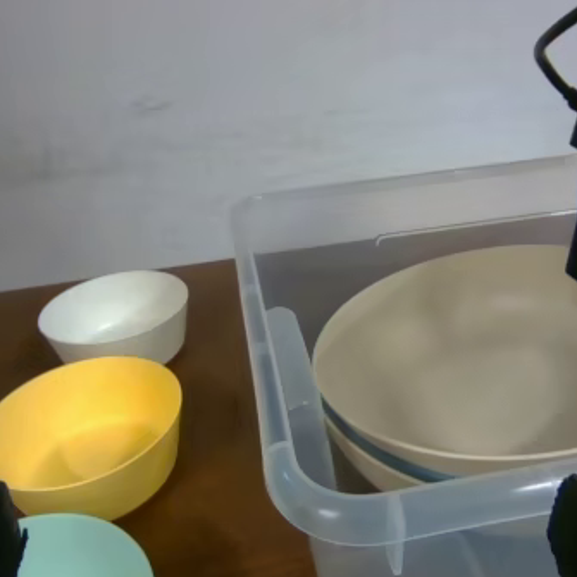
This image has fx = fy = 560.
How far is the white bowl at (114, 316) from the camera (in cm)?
46.7
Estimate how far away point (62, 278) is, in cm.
62.7
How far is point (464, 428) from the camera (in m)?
0.321
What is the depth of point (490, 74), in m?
0.586
